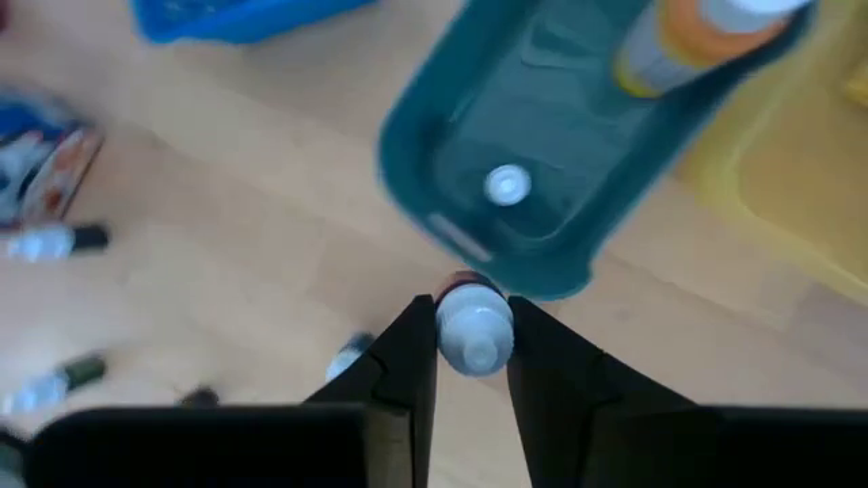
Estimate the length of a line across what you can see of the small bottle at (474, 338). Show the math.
Physical size ≈ 2.0 cm
Opposite edges: (474, 283), (474, 376)
Apparent size = 376 - 283 = 93 px
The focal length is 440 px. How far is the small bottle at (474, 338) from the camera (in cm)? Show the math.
Distance = focal length * physical size / apparent size = 440 * 2.0 / 93 = 9.5 cm
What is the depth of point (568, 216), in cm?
22.1
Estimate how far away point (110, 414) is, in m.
0.035
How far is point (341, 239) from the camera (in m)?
0.248
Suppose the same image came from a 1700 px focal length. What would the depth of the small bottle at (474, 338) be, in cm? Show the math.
Distance = focal length * physical size / apparent size = 1700 * 2.0 / 93 = 36.6 cm
